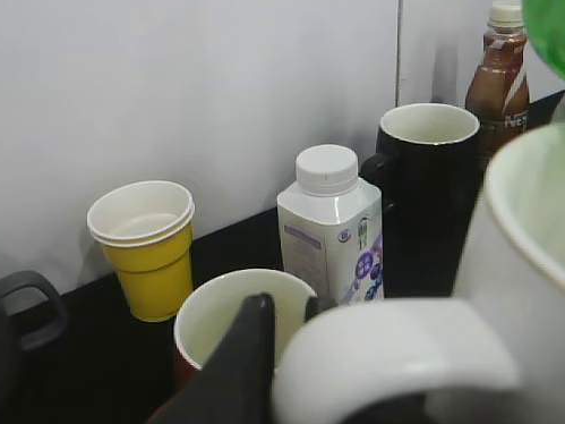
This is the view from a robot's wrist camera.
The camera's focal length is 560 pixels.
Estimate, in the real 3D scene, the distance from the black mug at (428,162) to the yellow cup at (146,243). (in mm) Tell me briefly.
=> ~212 millimetres
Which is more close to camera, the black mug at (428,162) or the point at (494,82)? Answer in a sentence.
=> It's the black mug at (428,162).
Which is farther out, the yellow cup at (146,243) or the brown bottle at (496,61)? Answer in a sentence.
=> The farther one is the brown bottle.
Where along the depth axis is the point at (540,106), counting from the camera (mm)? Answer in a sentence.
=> It's 647 millimetres away.
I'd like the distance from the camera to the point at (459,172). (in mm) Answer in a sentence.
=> The depth is 424 millimetres.
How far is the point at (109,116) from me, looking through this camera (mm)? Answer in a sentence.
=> The point at (109,116) sits about 386 millimetres away.
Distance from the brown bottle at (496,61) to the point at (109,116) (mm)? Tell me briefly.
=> Estimated: 320 millimetres.
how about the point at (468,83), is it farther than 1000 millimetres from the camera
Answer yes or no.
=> No.
